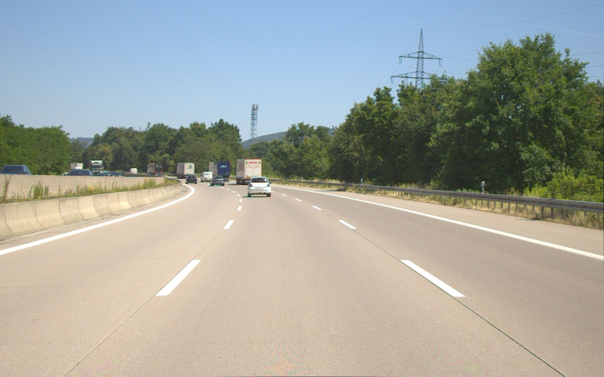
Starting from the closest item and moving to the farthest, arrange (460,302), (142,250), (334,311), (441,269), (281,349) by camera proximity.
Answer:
(281,349) → (334,311) → (460,302) → (441,269) → (142,250)

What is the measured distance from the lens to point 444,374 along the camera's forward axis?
838cm

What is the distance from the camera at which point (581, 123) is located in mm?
66098

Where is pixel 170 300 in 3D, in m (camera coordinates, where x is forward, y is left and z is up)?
(13.22, 1.59, -1.41)

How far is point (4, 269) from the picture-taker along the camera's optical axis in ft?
57.6

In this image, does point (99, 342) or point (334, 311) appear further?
point (334, 311)

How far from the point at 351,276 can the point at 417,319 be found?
4868mm

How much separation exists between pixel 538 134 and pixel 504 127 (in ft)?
6.76

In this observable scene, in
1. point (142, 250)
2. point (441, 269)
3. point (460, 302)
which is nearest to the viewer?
point (460, 302)

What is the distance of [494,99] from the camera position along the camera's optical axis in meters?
66.9

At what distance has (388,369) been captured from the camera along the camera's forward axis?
857 centimetres

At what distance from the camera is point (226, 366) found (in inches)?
342

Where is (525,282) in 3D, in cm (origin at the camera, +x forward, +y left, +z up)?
(1560, -326, -141)

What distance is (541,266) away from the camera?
721 inches

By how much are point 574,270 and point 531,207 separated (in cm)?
2471

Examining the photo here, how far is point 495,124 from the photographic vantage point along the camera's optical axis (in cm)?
6642

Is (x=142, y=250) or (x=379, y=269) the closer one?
(x=379, y=269)

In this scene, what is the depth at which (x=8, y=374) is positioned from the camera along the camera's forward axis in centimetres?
834

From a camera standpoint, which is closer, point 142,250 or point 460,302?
point 460,302

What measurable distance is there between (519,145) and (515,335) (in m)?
58.6

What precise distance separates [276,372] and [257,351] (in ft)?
3.30

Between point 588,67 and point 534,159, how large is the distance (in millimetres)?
8969

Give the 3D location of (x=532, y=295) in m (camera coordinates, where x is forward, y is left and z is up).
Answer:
(13.94, -3.01, -1.43)
